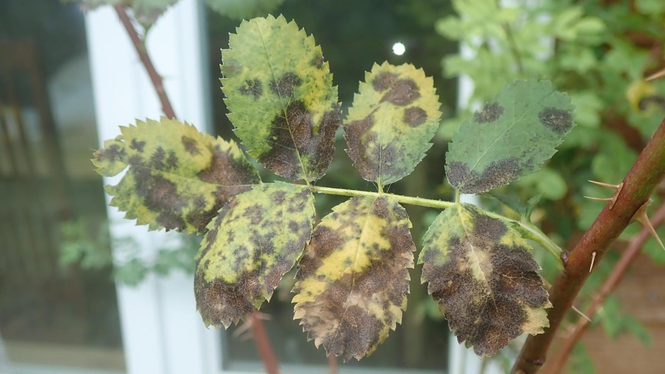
Let me know the length of the green leaflet seen at (280,96). 1.4 inches
how wide the green leaflet seen at (280,96) is? 0.9 inches
